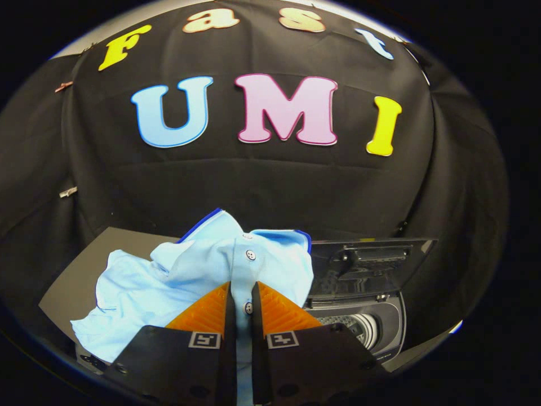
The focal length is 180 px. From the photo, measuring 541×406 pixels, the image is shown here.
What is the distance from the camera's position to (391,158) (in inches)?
27.33

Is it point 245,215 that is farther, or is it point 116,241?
point 245,215

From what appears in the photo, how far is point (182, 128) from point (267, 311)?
2.266ft

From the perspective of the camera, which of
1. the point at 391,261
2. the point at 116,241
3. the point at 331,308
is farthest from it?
the point at 331,308

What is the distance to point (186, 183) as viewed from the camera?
0.687 meters

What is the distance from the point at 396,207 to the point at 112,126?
1468mm

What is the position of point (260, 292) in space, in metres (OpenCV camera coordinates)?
(-0.006, 0.074, 0.117)

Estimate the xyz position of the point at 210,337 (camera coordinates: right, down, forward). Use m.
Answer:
(-0.024, 0.070, 0.056)

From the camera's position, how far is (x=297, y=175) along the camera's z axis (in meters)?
0.721

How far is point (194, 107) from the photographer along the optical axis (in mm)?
526

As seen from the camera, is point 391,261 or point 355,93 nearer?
point 391,261

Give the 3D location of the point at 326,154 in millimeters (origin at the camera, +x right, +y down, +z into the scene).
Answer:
(227, -220, 675)

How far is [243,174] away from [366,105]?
0.632m

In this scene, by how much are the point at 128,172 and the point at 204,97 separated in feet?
1.624

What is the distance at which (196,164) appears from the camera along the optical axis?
65.3 cm

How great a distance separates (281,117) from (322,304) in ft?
2.270

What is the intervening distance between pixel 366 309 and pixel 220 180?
747 millimetres

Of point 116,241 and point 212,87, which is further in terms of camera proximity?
point 212,87

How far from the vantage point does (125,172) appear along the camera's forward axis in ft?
1.986

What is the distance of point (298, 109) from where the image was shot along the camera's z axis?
573 millimetres

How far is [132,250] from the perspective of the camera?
26.4 cm

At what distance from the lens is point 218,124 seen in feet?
1.920

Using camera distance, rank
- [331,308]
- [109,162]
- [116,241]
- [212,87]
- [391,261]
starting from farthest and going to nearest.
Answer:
[109,162] > [212,87] > [331,308] > [391,261] > [116,241]
